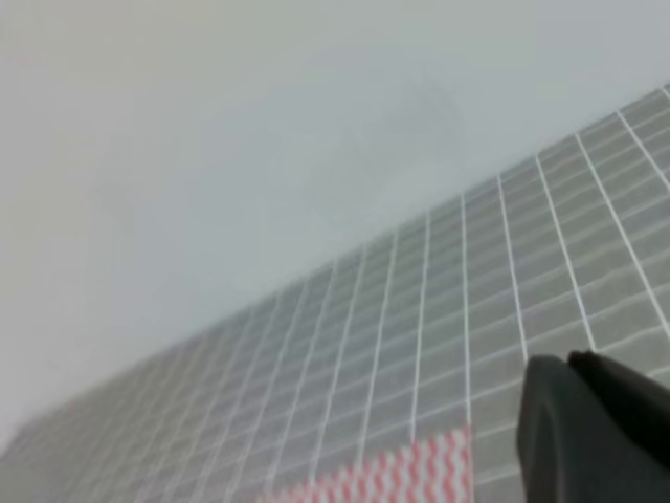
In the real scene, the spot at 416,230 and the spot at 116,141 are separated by 0.389 m, point to point.
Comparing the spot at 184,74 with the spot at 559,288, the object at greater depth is the spot at 184,74.
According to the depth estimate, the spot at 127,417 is 0.862 m from the camera.
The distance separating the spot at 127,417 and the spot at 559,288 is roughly 0.603 m.
